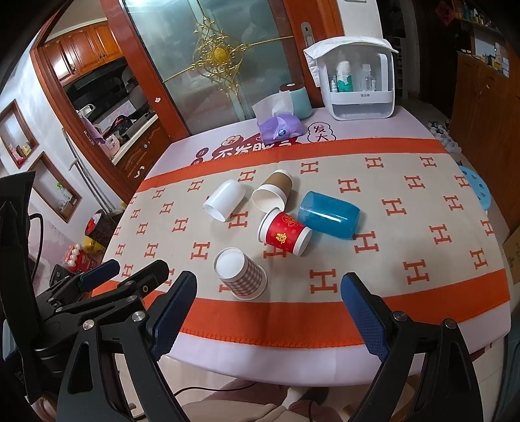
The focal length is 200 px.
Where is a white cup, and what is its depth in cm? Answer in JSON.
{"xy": [224, 200], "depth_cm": 44.9}
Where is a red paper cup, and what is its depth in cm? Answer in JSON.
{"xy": [279, 229], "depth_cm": 34.5}
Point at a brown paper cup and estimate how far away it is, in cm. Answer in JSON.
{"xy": [271, 195], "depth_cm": 41.0}
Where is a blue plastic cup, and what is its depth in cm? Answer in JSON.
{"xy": [331, 216], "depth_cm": 34.2}
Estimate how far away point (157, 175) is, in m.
0.74
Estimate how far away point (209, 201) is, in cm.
44.6
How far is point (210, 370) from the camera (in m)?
0.28
